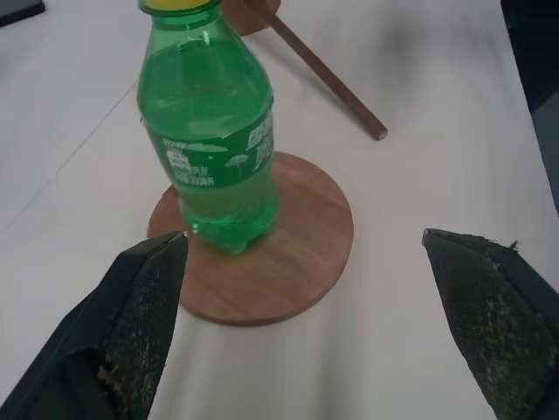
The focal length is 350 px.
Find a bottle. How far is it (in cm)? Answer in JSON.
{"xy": [210, 131], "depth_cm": 14.8}
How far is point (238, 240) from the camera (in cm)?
21.9
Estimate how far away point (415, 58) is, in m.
0.361
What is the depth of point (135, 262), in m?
0.075
